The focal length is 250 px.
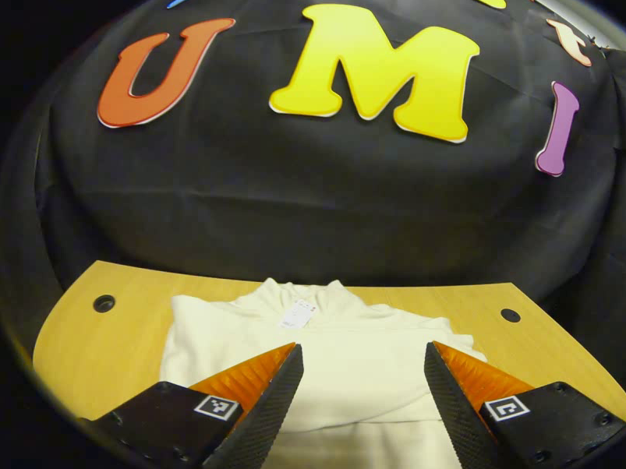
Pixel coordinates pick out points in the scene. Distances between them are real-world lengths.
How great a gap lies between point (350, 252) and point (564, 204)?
23.74 inches

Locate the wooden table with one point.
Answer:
[107, 343]

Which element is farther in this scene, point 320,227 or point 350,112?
point 320,227

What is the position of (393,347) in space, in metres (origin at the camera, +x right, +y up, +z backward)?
(0.101, -0.172, -0.290)

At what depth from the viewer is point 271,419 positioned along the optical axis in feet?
0.261

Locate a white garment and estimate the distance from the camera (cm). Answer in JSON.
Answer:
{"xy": [357, 381], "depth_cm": 23.3}

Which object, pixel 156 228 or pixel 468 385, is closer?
pixel 468 385

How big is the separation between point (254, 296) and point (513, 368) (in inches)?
17.95

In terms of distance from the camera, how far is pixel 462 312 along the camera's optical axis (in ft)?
1.321

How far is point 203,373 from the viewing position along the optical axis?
0.218 m

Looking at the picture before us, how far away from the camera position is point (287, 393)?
0.342 ft

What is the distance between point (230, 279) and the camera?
18.72 inches

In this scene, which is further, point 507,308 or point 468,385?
point 507,308

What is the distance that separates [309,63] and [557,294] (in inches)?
41.48

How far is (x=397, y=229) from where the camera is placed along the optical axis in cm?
44.3

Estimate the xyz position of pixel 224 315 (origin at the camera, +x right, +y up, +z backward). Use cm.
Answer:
(-12.4, -11.8, -30.4)

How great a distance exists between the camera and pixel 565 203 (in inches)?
15.95

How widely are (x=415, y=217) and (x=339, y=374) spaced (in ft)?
1.089

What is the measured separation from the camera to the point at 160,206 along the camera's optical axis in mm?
406
